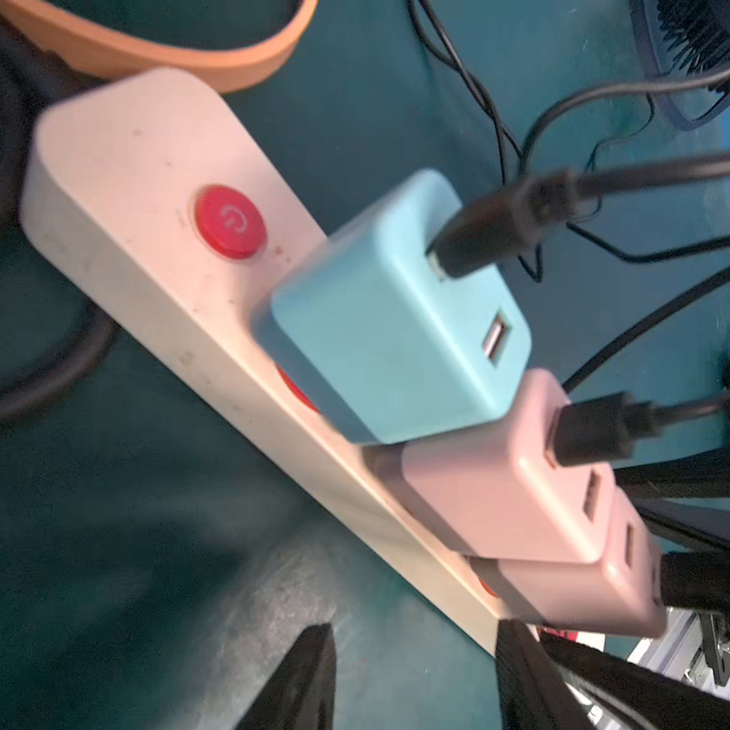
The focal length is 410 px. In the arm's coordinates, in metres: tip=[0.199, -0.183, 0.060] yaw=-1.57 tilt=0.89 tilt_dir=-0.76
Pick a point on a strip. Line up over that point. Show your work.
Strip: pixel (143, 209)
Where the gripper would land: (318, 572)
Gap right in the picture: about -0.057 m
Gap up in the picture: about 0.082 m
Picture right, in the arm's axes = (cos(yaw), sin(yaw)) = (cos(-1.57), sin(-1.57)) = (0.001, -1.000)
Picture up, in the arm's axes = (-sin(yaw), cos(yaw)) = (1.000, 0.001)
Move = gap right * picture right + gap up * picture up = -0.057 * (0.001, -1.000) + 0.082 * (1.000, 0.001) = (0.082, 0.057) m
New position = tip + move = (0.199, -0.183) + (0.082, 0.057) = (0.281, -0.126) m
Distance to move = sqrt(0.082^2 + 0.057^2) = 0.100 m
Lined up before moving (within 0.02 m)? 0.100 >= 0.02, so no
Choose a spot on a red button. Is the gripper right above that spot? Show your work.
Red button: pixel (230, 220)
Where the gripper would land: (318, 572)
Gap right in the picture: about -0.041 m
Gap up in the picture: about 0.085 m
Picture right, in the arm's axes = (cos(yaw), sin(yaw)) = (cos(-1.57), sin(-1.57)) = (0.001, -1.000)
Picture up, in the arm's axes = (-sin(yaw), cos(yaw)) = (1.000, 0.001)
Move = gap right * picture right + gap up * picture up = -0.041 * (0.001, -1.000) + 0.085 * (1.000, 0.001) = (0.085, 0.041) m
New position = tip + move = (0.199, -0.183) + (0.085, 0.041) = (0.284, -0.142) m
Distance to move = sqrt(0.085^2 + 0.041^2) = 0.094 m
Lined up (within 0.02 m)? 0.094 >= 0.02, so no
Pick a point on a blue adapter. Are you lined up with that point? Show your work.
Blue adapter: pixel (390, 316)
Where the gripper would land: (318, 572)
Gap right in the picture: about -0.021 m (measured parallel to the ground, though from here the point appears right of the landing spot)
Gap up in the picture: about 0.060 m
Picture right, in the arm's axes = (cos(yaw), sin(yaw)) = (cos(-1.57), sin(-1.57)) = (0.001, -1.000)
Picture up, in the arm's axes = (-sin(yaw), cos(yaw)) = (1.000, 0.001)
Move = gap right * picture right + gap up * picture up = -0.021 * (0.001, -1.000) + 0.060 * (1.000, 0.001) = (0.060, 0.021) m
New position = tip + move = (0.199, -0.183) + (0.060, 0.021) = (0.259, -0.162) m
Distance to move = sqrt(0.060^2 + 0.021^2) = 0.064 m
Lined up (within 0.02 m)? 0.064 >= 0.02, so no
